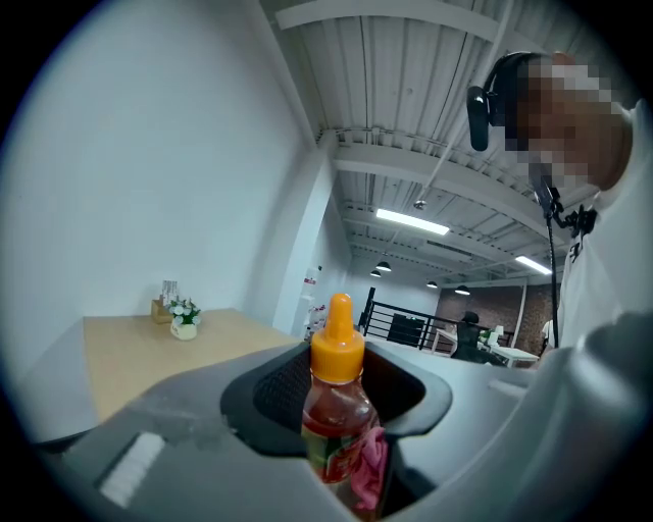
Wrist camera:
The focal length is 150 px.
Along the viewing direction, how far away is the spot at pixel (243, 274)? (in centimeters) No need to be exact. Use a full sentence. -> Along the camera's viewing axis, the spot at pixel (243, 274) is 116 cm out.
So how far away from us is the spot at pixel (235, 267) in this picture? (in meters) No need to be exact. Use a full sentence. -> From the viewpoint of this photo, the spot at pixel (235, 267) is 1.06 m away.
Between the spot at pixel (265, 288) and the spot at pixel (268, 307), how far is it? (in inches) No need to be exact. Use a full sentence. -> The segment joining the spot at pixel (268, 307) and the spot at pixel (265, 288) has a length of 7 in.
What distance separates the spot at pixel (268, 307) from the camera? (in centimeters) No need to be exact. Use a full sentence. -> The spot at pixel (268, 307) lies at roughly 134 cm from the camera.
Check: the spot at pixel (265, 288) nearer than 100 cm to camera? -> no
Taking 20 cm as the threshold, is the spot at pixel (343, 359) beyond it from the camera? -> no
